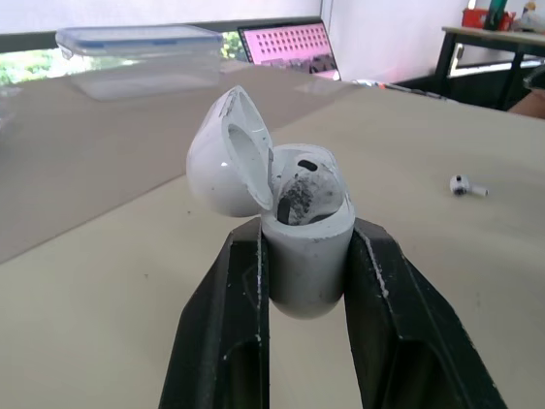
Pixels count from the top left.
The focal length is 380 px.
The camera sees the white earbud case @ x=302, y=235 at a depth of 7.3 cm.
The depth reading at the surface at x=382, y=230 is 8.3 cm.
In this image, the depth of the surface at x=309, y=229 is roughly 7.6 cm.
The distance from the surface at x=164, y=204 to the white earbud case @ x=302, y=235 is 21.1 cm.
